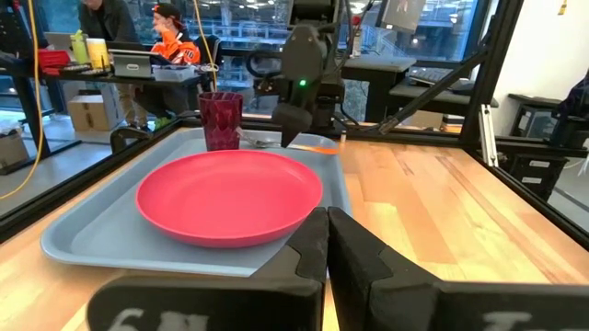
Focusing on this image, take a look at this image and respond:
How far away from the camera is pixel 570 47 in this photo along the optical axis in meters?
2.401

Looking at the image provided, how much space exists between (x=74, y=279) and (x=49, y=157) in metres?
2.929

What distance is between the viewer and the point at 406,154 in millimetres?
702

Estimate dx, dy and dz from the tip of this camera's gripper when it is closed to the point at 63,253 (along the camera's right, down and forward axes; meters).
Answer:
(-0.249, 0.068, 0.192)

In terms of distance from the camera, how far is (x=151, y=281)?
35mm

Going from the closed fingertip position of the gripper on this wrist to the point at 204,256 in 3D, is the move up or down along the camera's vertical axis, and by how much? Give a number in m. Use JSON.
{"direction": "down", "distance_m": 0.083}

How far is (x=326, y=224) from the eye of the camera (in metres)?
0.089

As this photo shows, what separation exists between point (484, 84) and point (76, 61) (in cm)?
248.1

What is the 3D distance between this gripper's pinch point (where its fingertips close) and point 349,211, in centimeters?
31.3

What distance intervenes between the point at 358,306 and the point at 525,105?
3.320m

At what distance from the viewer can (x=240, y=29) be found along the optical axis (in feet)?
10.859

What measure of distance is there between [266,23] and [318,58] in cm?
323.4

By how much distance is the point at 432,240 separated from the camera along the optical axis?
0.404 meters

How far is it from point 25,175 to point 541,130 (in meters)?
4.226

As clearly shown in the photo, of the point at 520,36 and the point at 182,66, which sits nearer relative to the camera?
the point at 182,66

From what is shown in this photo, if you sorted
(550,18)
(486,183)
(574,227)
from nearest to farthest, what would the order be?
(574,227), (486,183), (550,18)

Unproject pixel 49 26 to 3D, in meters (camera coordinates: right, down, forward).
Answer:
(-2.632, -1.511, 3.131)

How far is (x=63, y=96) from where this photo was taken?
10.527ft

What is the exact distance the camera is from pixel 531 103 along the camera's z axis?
259.6 cm

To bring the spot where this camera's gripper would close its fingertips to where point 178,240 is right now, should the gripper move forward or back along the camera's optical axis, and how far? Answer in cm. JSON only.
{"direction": "forward", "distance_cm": 22.7}

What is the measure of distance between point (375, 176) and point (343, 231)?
519mm

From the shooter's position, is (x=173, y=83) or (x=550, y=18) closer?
(x=173, y=83)

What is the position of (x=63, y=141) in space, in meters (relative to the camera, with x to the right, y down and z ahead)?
(-2.201, -0.256, 2.770)

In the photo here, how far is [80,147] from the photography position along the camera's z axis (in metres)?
2.748

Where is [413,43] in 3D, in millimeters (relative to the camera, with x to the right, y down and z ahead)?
(1284, -1376, 3262)

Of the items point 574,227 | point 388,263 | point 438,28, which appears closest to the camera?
point 388,263

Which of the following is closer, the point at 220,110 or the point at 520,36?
the point at 220,110
